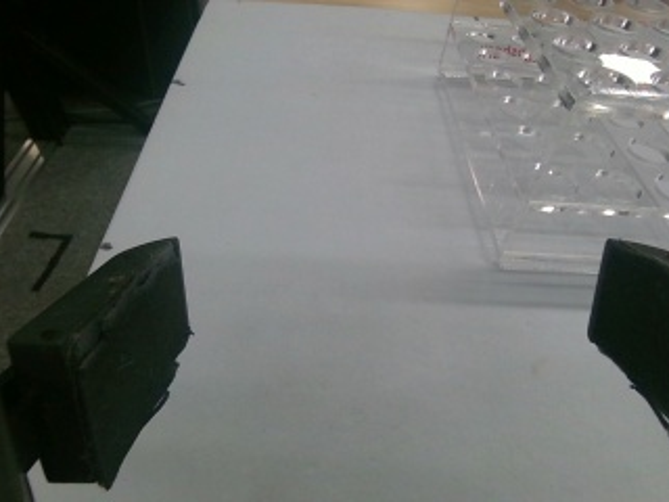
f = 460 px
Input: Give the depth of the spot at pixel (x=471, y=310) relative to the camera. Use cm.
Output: That's 16.3 cm.
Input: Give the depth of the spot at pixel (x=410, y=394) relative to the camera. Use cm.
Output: That's 14.0 cm.
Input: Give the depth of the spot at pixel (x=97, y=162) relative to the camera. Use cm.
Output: That's 123.6 cm.
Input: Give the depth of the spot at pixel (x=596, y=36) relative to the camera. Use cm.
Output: That's 16.1 cm.
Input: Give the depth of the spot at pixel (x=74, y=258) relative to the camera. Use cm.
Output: That's 101.0 cm.
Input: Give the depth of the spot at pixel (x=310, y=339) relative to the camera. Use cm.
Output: That's 15.1 cm.
